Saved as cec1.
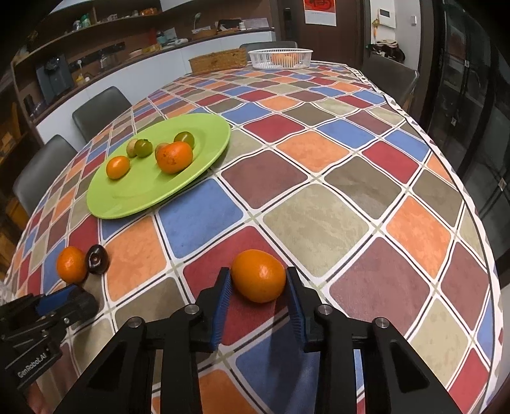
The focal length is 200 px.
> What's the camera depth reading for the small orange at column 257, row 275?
105 mm
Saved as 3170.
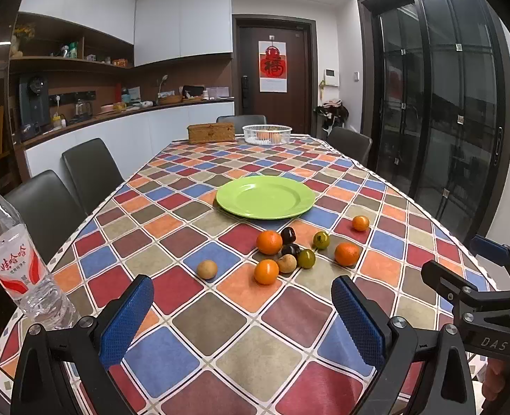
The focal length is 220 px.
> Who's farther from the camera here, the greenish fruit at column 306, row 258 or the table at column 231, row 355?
the greenish fruit
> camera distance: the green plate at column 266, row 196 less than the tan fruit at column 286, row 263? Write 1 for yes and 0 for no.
0
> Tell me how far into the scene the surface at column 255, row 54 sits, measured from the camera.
2111 mm
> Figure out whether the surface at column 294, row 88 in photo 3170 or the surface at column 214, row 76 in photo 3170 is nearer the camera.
the surface at column 214, row 76 in photo 3170
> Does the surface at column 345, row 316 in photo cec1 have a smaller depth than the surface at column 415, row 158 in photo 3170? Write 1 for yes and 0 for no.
1
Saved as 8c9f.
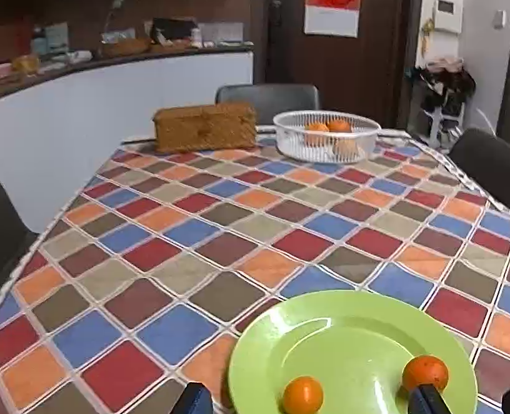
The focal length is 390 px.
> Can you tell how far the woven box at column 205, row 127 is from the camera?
945 mm
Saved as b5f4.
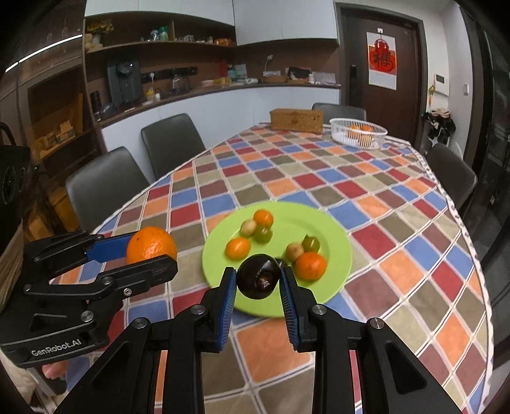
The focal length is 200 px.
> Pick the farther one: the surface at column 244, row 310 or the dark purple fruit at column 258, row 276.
the surface at column 244, row 310
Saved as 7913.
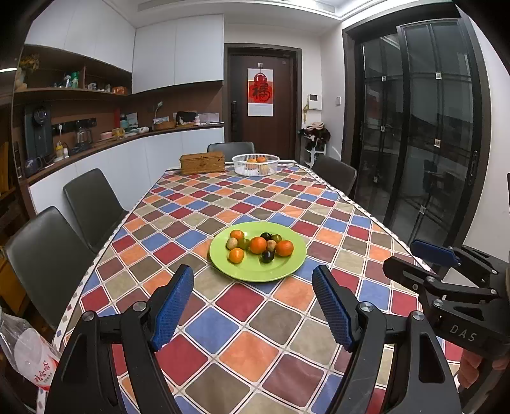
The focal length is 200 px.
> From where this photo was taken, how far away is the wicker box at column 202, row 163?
1045 mm
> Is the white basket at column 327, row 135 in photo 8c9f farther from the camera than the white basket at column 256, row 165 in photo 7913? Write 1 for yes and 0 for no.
0
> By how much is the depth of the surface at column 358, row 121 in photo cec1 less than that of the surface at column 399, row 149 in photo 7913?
918 mm
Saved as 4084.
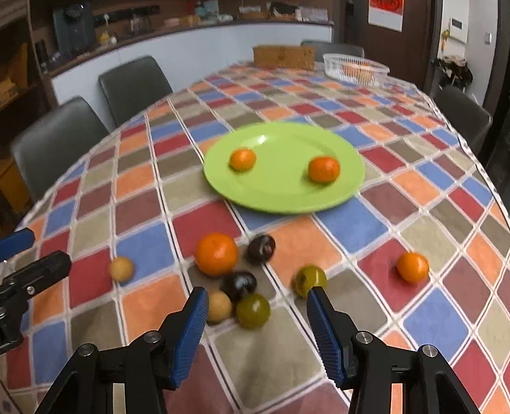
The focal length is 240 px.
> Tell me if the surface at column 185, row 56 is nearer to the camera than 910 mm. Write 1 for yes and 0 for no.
0
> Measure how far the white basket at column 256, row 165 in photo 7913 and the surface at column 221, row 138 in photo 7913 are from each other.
1229 mm
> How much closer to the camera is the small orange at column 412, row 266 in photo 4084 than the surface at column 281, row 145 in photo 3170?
855 mm
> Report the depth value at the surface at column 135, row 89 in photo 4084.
939 mm
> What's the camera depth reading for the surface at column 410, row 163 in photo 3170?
1428 mm
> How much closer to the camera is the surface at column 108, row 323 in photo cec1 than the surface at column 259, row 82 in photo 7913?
1992 mm
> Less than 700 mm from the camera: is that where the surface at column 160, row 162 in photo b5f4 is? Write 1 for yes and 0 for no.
0
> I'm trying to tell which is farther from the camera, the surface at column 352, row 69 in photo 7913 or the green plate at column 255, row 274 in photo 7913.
the surface at column 352, row 69 in photo 7913
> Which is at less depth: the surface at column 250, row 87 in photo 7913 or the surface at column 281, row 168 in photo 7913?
the surface at column 281, row 168 in photo 7913
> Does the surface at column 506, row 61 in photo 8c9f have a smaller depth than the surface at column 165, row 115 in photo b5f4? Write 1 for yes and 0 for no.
0
